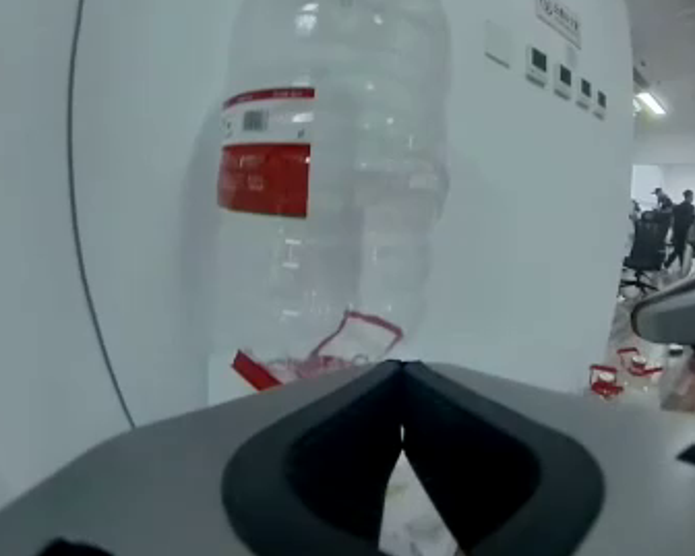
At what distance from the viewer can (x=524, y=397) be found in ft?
0.240

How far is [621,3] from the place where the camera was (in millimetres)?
699

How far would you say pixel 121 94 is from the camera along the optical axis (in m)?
0.321

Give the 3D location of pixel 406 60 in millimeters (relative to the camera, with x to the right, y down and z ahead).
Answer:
(47, -183, 220)

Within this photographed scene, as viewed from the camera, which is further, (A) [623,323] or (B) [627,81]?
(A) [623,323]

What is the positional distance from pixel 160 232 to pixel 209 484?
1.400ft

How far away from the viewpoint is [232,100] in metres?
0.244

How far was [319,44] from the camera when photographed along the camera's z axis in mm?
201

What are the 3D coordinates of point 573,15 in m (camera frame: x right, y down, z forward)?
(0.700, -0.801, 0.598)

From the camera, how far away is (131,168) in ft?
1.172

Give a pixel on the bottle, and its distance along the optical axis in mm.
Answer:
(336, 160), 229 mm

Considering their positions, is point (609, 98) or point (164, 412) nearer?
point (164, 412)

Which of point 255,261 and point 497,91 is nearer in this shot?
point 255,261

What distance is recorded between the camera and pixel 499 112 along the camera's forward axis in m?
0.579

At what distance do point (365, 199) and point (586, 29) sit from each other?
1.125 meters

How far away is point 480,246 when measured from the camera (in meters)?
0.657

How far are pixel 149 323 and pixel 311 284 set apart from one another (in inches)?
11.42

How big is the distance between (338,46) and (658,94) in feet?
20.422
